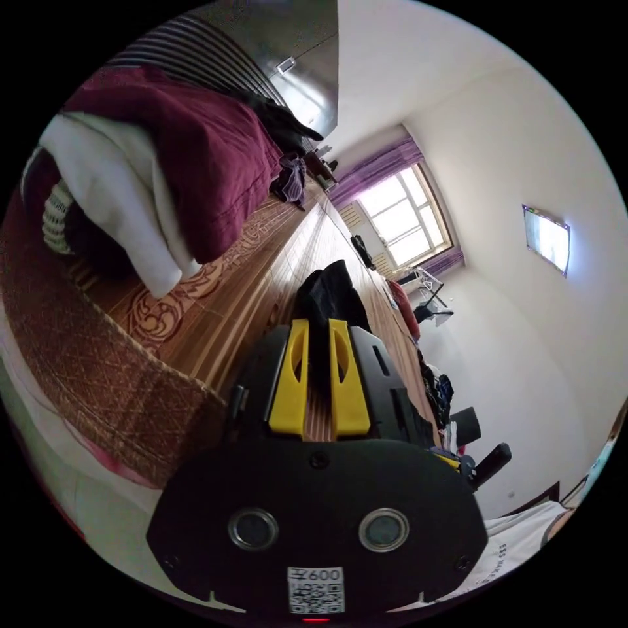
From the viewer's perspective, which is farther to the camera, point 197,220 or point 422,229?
point 422,229

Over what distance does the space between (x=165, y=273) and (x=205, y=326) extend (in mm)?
117

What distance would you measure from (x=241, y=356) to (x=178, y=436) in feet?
0.501

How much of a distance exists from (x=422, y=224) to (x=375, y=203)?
1845 mm

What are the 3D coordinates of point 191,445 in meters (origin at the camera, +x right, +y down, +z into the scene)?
(-0.143, 0.140, 0.150)

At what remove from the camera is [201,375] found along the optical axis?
21.0 cm

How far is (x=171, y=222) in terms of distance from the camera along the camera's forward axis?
134 millimetres

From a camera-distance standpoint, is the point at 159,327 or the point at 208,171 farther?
the point at 159,327

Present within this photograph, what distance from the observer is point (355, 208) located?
5.517m

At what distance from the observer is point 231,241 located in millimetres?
194

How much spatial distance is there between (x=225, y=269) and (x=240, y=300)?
0.078 m

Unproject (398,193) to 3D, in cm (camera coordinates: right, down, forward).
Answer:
(265.6, -423.9, 500.9)

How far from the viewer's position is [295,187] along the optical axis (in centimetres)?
87.1

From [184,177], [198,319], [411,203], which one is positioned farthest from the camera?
[411,203]

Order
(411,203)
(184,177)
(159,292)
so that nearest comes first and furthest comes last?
(184,177) < (159,292) < (411,203)

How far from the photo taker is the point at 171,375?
179 mm

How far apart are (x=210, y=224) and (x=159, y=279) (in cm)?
7.9

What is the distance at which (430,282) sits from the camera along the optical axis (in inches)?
200.25

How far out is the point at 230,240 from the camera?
192 mm

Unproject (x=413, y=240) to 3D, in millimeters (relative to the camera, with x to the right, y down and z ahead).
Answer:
(3443, -2915, 5884)

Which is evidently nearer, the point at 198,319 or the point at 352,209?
the point at 198,319

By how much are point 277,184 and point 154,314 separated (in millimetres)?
909

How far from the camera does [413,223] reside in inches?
217.39
